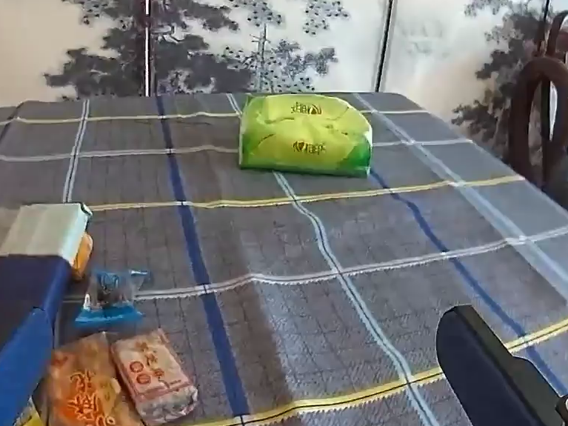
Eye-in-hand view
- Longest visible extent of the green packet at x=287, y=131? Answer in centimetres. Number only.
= 14
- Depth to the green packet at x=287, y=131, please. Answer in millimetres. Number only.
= 454
